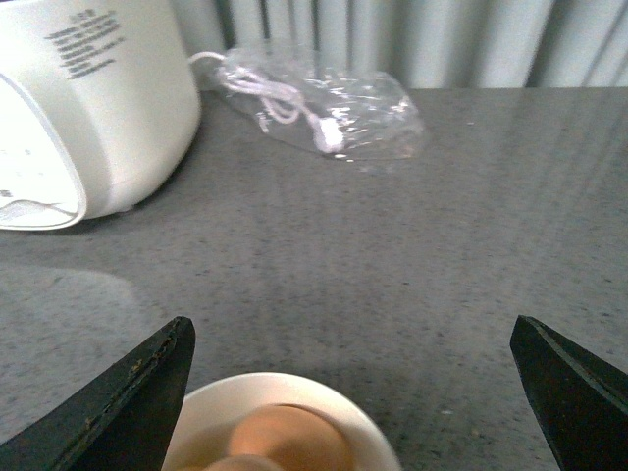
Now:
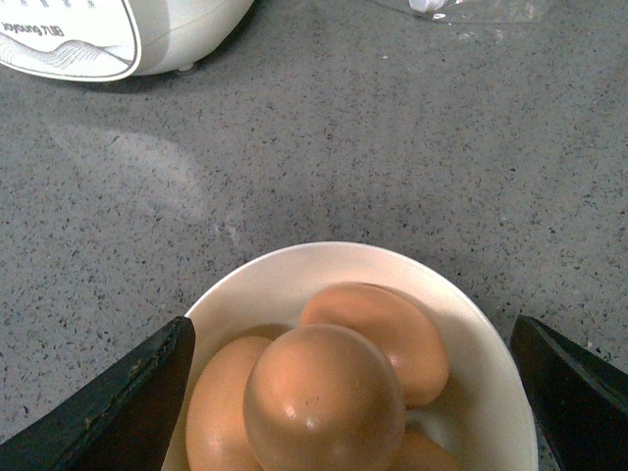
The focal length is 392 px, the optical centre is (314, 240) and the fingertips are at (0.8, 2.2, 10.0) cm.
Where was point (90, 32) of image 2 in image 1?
[38, 193]
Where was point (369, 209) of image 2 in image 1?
[291, 329]
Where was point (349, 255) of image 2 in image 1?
[269, 382]
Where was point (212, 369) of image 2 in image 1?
out of view
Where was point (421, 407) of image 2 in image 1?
out of view
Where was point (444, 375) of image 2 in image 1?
out of view
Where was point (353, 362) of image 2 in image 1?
out of view
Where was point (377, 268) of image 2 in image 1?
[290, 393]
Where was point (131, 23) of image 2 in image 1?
[77, 184]
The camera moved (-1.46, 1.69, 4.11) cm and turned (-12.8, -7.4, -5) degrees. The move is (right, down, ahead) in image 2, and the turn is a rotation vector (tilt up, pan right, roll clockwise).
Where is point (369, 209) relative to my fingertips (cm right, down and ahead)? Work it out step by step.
Match in image 1: (291, 329)
Lens distortion: small
Without the rotation = (291, 329) rotated by (12.8, 7.4, 5) degrees = (338, 240)
Disparity in x = 338 - 369 = -31 px
Pixels from centre = 338 - 314 = 24 px
Depth = (focal length * move right - pixels from centre * move ahead) / disparity = (392 * (-1.46) - 24 * 4.11) / (-31) = (-572.32 - 98.64) / (-31) = -670.96 / (-31) = 21.6 cm
Right of the camera = (x - centre x) * depth / focal length = (369 - 314) * 21.6 / 392 = 3.0 cm
Down from the camera = (y - centre y) * depth / focal length = (209 - 240) * 21.6 / 392 = -1.7 cm
From the fingertips = (right, down, depth) - fingertips = (3.0, -1.7, 21.6) - (0.8, 2.2, 10.0) = (2.2, -3.9, 11.6) cm
Would closing now pinch that exact spot? no
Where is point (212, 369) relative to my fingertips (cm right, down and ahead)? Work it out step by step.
Match in image 1: out of view, so can't triangulate
Depth ≈ 13.1 cm
Right of the camera = (x - centre x) * depth / focal length = (212 - 314) * 13.1 / 392 = -3.4 cm
Down from the camera = (y - centre y) * depth / focal length = (369 - 240) * 13.1 / 392 = 4.3 cm
From the fingertips = (right, down, depth) - fingertips = (-3.4, 4.3, 13.1) - (0.8, 2.2, 10.0) = (-4.2, 2.1, 3.1) cm
Would closing now pinch that exact spot? no
